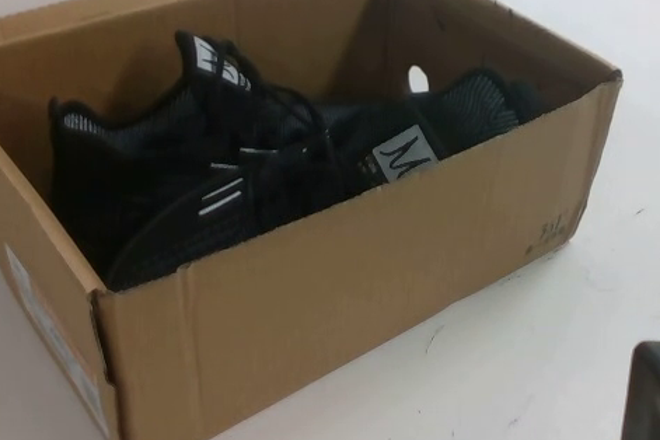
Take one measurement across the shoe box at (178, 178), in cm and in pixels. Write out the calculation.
Physical size ≈ 33.3 cm
Opposite edges: (3, 275), (498, 3)
Size in the image = √((498 − 3)² + (275 − 3)²) = 565 px
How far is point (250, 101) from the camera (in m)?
0.50
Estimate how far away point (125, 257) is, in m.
0.43
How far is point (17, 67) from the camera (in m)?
0.48
